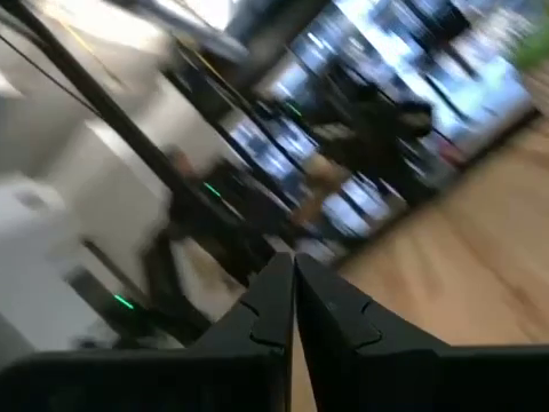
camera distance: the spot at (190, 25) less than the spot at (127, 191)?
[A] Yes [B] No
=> A
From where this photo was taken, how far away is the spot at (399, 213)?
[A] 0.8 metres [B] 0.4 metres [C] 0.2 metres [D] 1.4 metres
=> A
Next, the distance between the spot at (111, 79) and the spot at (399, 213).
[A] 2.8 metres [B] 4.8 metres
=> A
